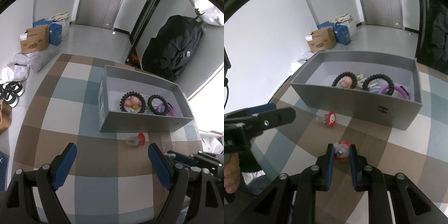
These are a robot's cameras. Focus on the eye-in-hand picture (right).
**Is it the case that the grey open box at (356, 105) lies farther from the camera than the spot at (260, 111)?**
No.

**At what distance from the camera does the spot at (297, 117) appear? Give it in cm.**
~19.4 centimeters.

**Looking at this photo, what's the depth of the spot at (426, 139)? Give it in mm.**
~108 millimeters.

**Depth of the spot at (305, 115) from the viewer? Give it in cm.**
~19.1 centimeters.

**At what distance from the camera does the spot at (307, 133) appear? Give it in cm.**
~16.9 centimeters.

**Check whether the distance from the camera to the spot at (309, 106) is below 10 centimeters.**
No.

